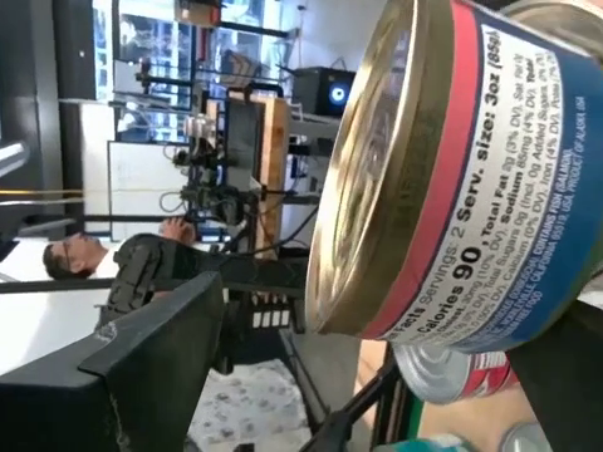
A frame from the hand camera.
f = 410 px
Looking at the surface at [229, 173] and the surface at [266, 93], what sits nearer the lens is the surface at [266, 93].
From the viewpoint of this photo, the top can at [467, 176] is 0.2 feet away.
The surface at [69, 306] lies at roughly 13.3 feet from the camera.
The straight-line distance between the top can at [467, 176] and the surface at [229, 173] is 7.0 feet.
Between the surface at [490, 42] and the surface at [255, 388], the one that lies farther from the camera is the surface at [255, 388].
